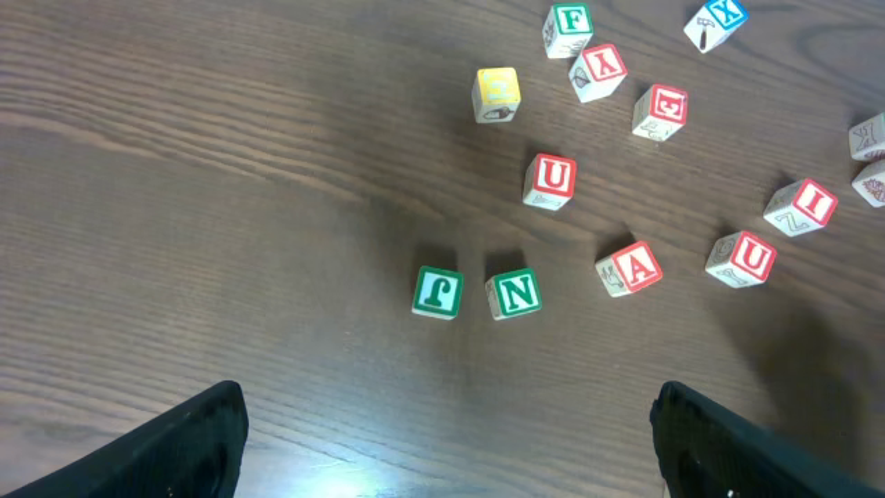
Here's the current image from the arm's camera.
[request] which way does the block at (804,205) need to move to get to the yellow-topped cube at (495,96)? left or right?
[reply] Left.
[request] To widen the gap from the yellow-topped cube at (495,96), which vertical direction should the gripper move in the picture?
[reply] Down.
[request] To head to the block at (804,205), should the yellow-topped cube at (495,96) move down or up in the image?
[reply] Down.
